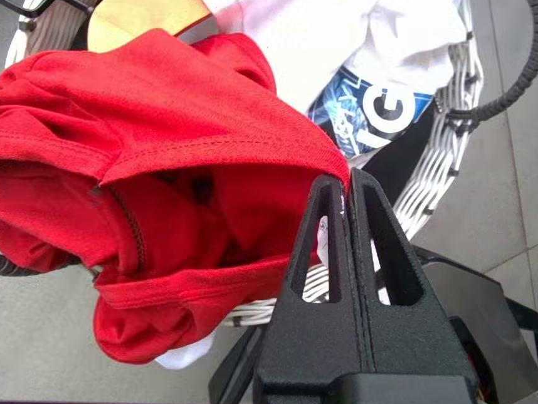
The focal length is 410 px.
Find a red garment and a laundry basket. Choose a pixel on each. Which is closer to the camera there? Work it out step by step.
Red garment: at (138, 160), depth ~ 17.1 cm
Laundry basket: at (52, 22), depth ~ 28.2 cm
Comparison: 17.1 < 28.2
Closer to the camera: red garment
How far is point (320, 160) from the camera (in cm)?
15.6
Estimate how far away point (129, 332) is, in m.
0.258
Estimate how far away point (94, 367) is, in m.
0.657
